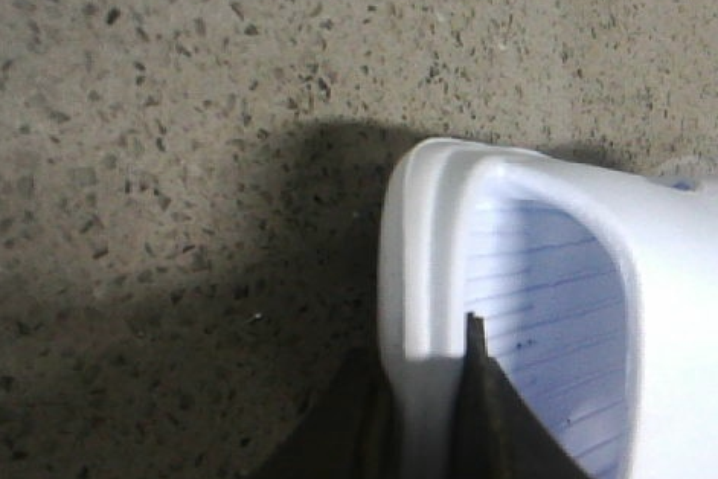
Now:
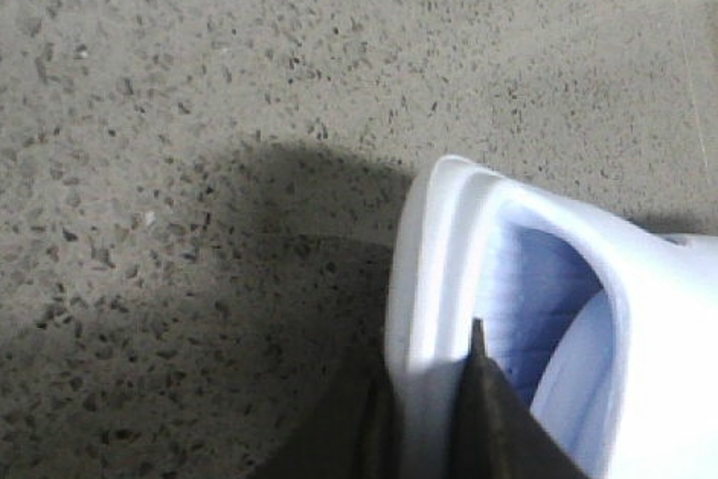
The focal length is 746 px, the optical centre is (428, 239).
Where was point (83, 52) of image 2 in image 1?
out of view
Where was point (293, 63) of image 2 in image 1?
out of view
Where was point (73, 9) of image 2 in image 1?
out of view
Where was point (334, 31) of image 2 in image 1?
out of view
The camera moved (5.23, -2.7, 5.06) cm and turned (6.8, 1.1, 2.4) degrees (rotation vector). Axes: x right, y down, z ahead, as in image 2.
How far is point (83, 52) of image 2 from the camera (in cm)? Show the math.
Match in image 1: out of view, so can't triangulate
Depth ~ 14.0 cm
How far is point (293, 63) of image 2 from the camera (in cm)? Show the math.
Match in image 1: out of view, so can't triangulate
Depth ~ 17.9 cm
